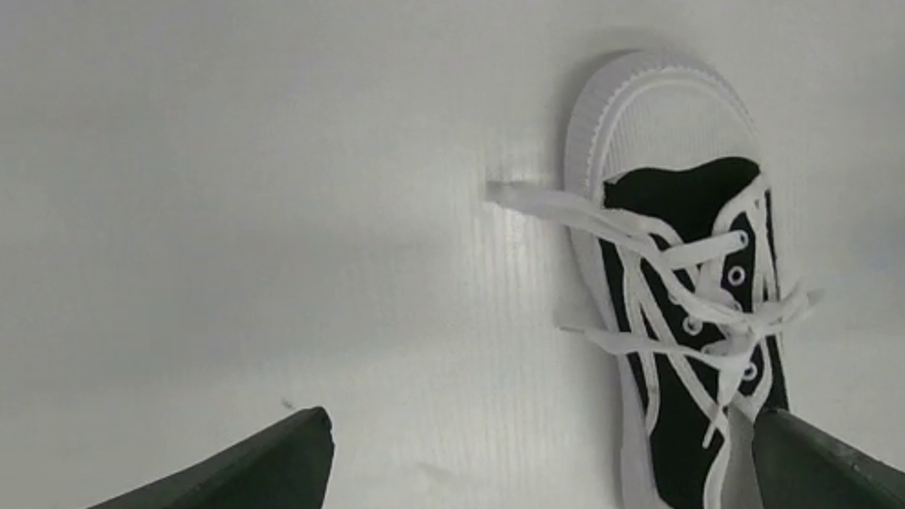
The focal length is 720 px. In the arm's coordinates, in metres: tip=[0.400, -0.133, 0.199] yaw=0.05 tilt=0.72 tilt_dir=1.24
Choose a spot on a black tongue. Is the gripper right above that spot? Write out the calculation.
Black tongue: at (686, 199)
Where the gripper would land: (418, 293)
Error right in the image ≈ 0.110 m
Error up in the image ≈ 0.042 m
Image right, in the arm's axes = (cos(yaw), sin(yaw)) = (cos(0.05), sin(0.05)) = (0.999, 0.050)
Image up, in the arm's axes = (-sin(yaw), cos(yaw)) = (-0.050, 0.999)
Move = error right · image right + error up · image up = 0.110 · (0.999, 0.050) + 0.042 · (-0.050, 0.999) = (0.108, 0.047) m
Target = tip + move = (0.400, -0.133) + (0.108, 0.047) = (0.508, -0.086) m
Distance to move = √(0.108² + 0.047²) = 0.118 m
Lined up (within 0.02 m)? 0.118 ≥ 0.02, so no
